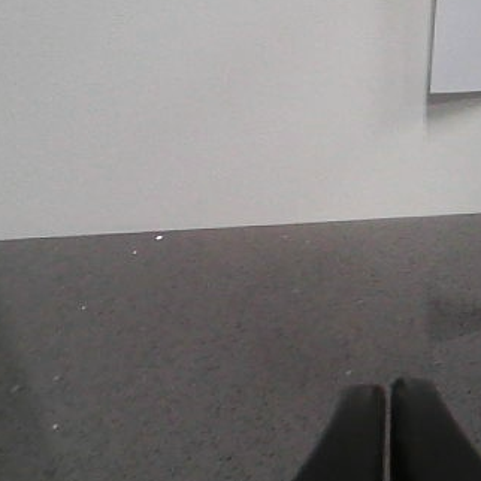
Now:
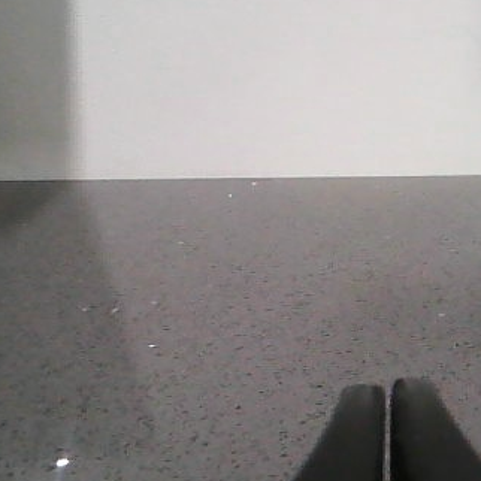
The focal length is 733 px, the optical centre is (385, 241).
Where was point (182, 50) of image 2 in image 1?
[80, 104]
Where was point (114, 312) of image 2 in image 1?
[15, 391]
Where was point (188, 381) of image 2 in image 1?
[94, 463]
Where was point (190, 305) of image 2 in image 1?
[95, 377]
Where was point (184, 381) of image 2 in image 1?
[90, 463]
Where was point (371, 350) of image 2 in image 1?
[280, 415]
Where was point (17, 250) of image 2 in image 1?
out of view
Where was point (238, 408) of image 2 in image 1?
out of view
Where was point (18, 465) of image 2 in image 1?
out of view
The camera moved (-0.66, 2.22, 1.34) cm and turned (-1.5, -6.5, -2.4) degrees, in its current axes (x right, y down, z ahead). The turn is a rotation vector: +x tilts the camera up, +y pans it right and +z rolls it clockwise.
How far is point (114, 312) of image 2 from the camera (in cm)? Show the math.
In image 1: (15, 391)
Lens distortion: small
Corrected for the turn = (15, 391) rotated by (1.5, 6.5, 2.4) degrees = (110, 351)
Parallax in y = 351 - 312 = 39 px
Pixels from centre = 351 - 241 = 110 px
Depth = (focal length · move down - pixels from centre · move ahead) / parallax = (733 · 2.22 - 110 · 1.34) / 39 = (1627.26 - 147.4) / 39 = 1479.86 / 39 = 37.9 cm
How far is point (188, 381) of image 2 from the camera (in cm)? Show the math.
In image 1: (94, 463)
Lens distortion: small
Corrected for the turn = (94, 463) rotated by (1.5, 6.5, 2.4) degrees = (180, 424)
Parallax in y = 424 - 381 = 43 px
Pixels from centre = 424 - 241 = 183 px
Depth = (focal length · move down - pixels from centre · move ahead) / parallax = (733 · 2.22 - 183 · 1.34) / 43 = (1627.26 - 245.22) / 43 = 1382.04 / 43 = 32.1 cm
